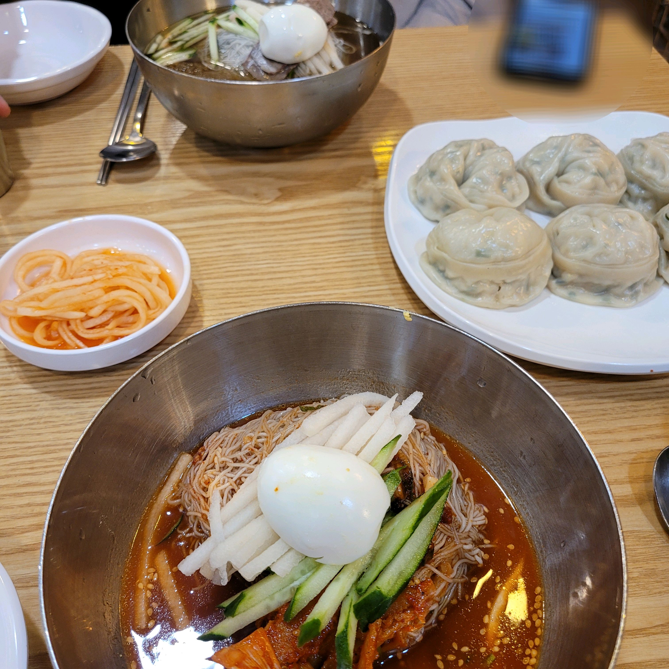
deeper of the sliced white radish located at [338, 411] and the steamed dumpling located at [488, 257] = steamed dumpling
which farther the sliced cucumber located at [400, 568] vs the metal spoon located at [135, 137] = metal spoon
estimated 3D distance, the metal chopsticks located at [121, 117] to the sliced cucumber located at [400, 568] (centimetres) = 38.8
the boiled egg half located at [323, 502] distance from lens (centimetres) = 28.3
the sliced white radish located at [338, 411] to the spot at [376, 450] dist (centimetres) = 2.7
